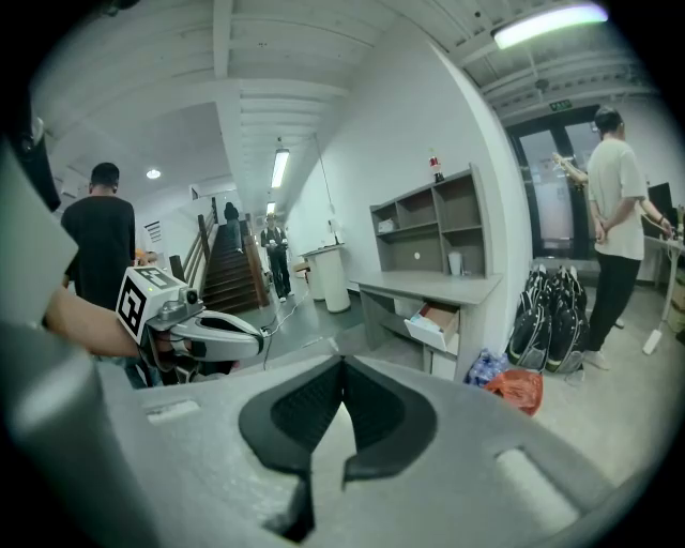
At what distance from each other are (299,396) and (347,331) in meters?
1.480

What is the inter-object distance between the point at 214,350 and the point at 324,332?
1.473 metres

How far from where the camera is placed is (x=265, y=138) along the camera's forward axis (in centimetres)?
190.5

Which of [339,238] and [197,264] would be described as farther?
[197,264]

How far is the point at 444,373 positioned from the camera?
0.779m

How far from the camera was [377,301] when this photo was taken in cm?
143.7

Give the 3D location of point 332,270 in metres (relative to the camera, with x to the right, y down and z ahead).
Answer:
(-0.143, -0.044, 1.820)

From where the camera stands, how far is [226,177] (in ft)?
14.293

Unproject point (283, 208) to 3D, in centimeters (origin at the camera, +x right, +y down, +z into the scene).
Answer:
(-199.1, -212.8, 481.3)

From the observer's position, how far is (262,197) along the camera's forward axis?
3820 millimetres

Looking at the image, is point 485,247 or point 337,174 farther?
point 337,174

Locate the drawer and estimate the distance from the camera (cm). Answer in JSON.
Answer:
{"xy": [436, 321], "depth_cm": 71.8}

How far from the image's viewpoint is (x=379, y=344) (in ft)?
4.951

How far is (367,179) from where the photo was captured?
1.476 m

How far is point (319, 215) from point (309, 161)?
3.443ft

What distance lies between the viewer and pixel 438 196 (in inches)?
34.21

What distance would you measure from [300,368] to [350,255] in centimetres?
209.8

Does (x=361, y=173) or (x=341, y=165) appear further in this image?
(x=341, y=165)
